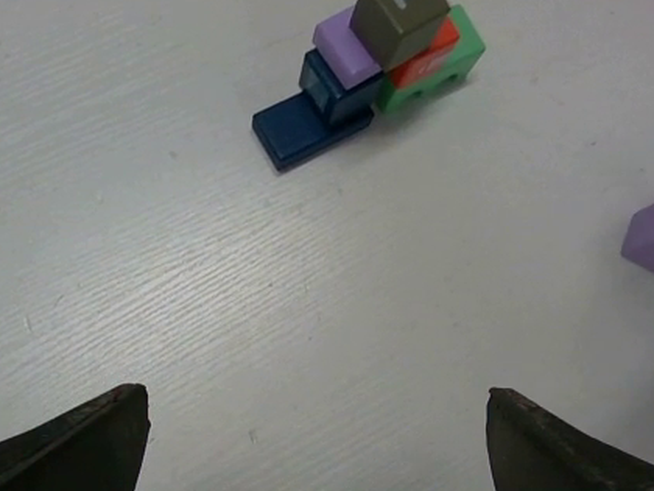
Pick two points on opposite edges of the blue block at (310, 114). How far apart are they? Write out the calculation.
Real span: about 3.1 cm
Edge pixels: (300, 94), (326, 147)
Span in pixels = sqrt((326 - 300)^2 + (147 - 94)^2) = 59 px
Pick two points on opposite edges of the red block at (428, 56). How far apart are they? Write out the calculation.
Real span: about 3.8 cm
Edge pixels: (398, 86), (456, 30)
Span in pixels = sqrt((456 - 398)^2 + (86 - 30)^2) = 81 px
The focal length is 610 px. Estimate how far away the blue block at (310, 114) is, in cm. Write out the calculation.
Distance = focal length * real span / span in pixels = 610 * 3.1 / 59 = 32.1 cm
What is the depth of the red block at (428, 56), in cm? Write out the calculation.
Distance = focal length * real span / span in pixels = 610 * 3.8 / 81 = 28.6 cm
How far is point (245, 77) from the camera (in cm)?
33.2
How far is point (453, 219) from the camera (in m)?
0.345
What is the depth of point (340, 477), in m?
0.314
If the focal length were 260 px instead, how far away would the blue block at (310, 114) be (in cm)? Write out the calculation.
Distance = focal length * real span / span in pixels = 260 * 3.1 / 59 = 13.7 cm
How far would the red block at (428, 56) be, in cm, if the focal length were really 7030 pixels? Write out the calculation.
Distance = focal length * real span / span in pixels = 7030 * 3.8 / 81 = 329.8 cm
